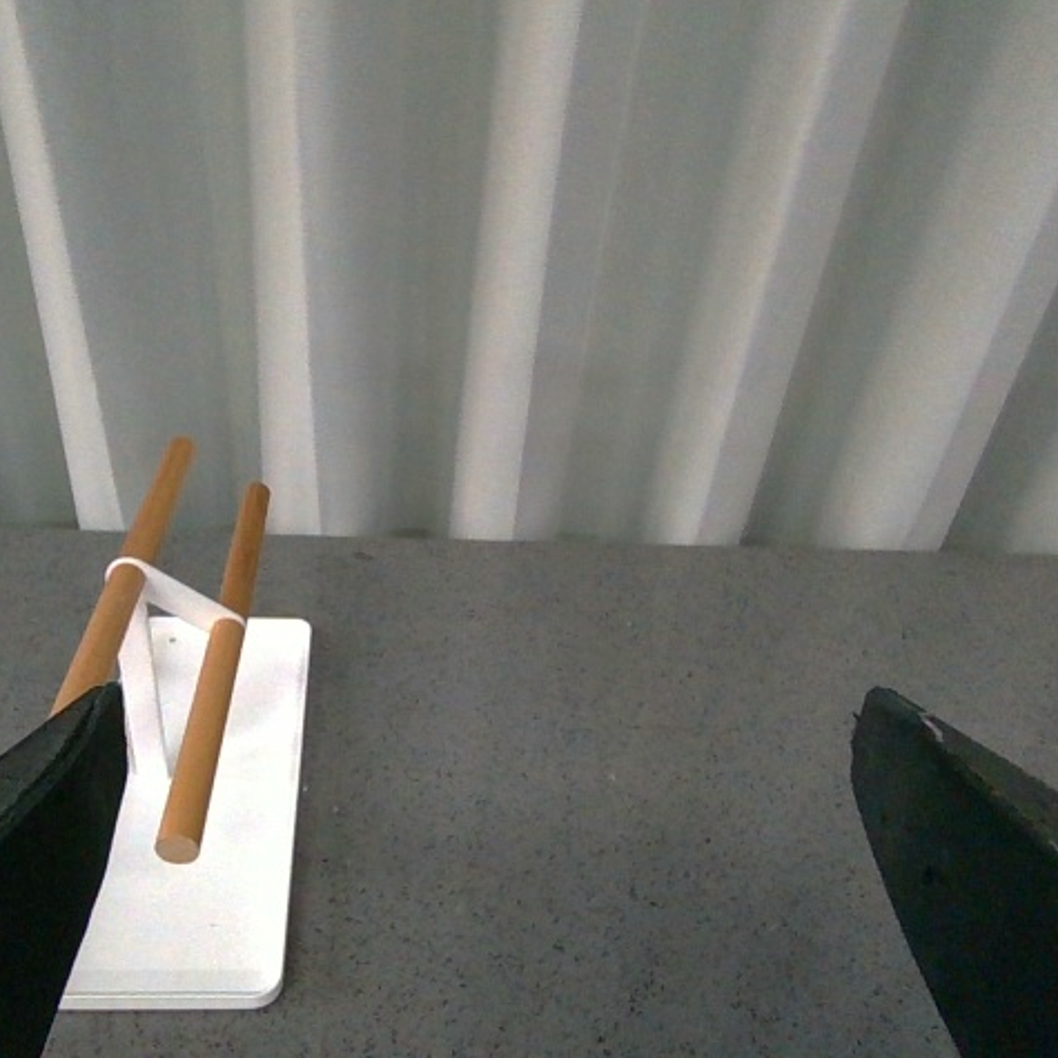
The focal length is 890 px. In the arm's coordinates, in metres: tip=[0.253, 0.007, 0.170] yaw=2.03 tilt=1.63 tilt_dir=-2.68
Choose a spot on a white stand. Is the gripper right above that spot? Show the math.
White stand: pixel (185, 936)
Where the gripper would land: below the image
Gap right in the image ~ -0.093 m
Gap up in the image ~ 0.181 m
Image right, in the arm's axes = (cos(yaw), sin(yaw)) = (cos(2.03), sin(2.03)) = (-0.443, 0.896)
Image up, in the arm's axes = (-sin(yaw), cos(yaw)) = (-0.896, -0.443)
Move = gap right * image right + gap up * image up = -0.093 * (-0.443, 0.896) + 0.181 * (-0.896, -0.443) = (-0.121, -0.164) m
New position = tip + move = (0.253, 0.007) + (-0.121, -0.164) = (0.132, -0.157) m
Distance to move = sqrt((-0.121)**2 + (-0.164)**2) = 0.204 m
Lined up (within 0.02 m)? 0.204 >= 0.02, so no
